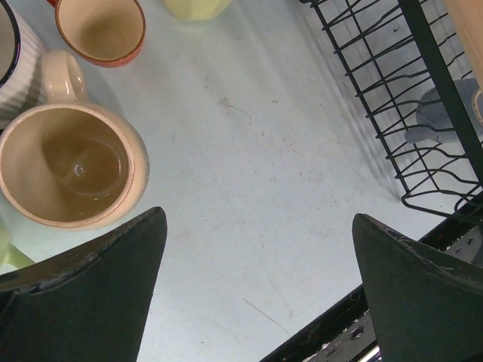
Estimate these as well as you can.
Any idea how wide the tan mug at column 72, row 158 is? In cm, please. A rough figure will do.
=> 9 cm
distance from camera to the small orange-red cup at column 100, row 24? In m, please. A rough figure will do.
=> 0.29 m
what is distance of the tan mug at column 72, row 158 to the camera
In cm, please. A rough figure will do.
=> 29 cm
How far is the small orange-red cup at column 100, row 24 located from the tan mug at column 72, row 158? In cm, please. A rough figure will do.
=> 12 cm
